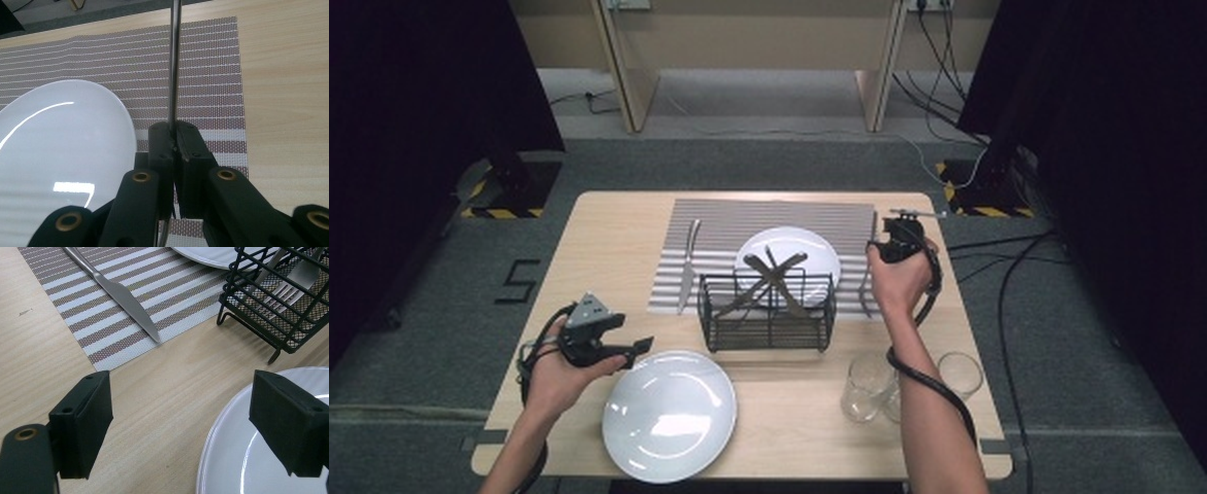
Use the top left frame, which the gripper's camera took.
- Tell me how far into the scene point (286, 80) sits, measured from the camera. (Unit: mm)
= 217
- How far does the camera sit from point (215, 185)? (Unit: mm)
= 67
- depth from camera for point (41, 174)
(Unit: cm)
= 21.5
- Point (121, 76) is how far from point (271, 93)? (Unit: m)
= 0.160
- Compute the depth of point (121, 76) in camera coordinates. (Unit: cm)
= 26.3
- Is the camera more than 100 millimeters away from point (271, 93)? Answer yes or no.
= Yes.
